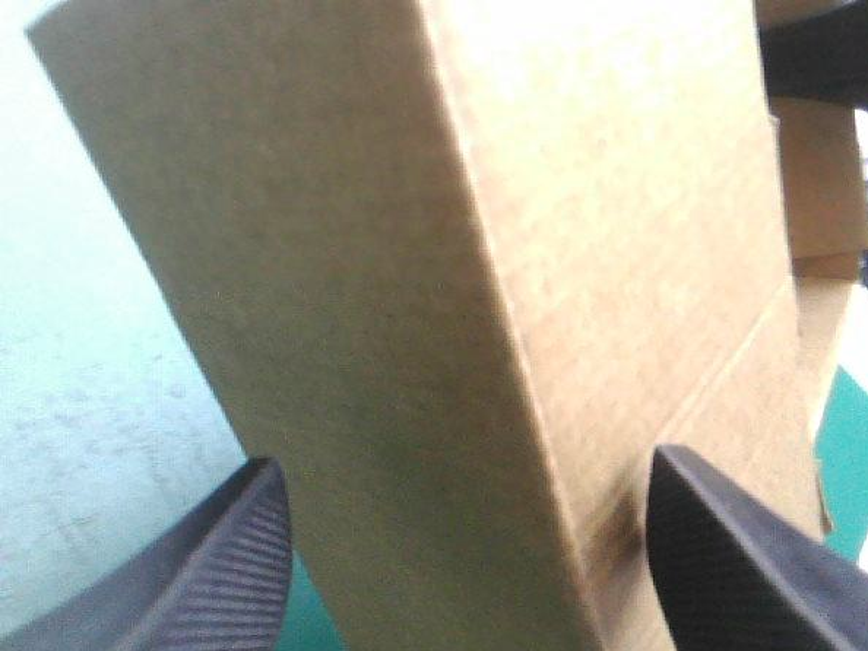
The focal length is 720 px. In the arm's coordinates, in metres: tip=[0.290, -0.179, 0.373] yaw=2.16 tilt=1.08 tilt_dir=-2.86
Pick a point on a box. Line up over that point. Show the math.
Box: at (465, 247)
Where the gripper would land: (470, 503)
Gap right in the image ~ -0.022 m
Gap up in the image ~ 0.019 m
Image right, in the arm's axes = (cos(yaw), sin(yaw)) = (cos(2.16), sin(2.16)) = (-0.556, 0.831)
Image up, in the arm's axes = (-sin(yaw), cos(yaw)) = (-0.831, -0.556)
Move = gap right * image right + gap up * image up = -0.022 * (-0.556, 0.831) + 0.019 * (-0.831, -0.556) = (-0.004, -0.029) m
Goal = tip + move = (0.290, -0.179) + (-0.004, -0.029) = (0.286, -0.208) m
Length of the move = sqrt((-0.004)**2 + (-0.029)**2) = 0.029 m
Lined up to begin with (within 0.02 m)? 0.029 >= 0.02, so no
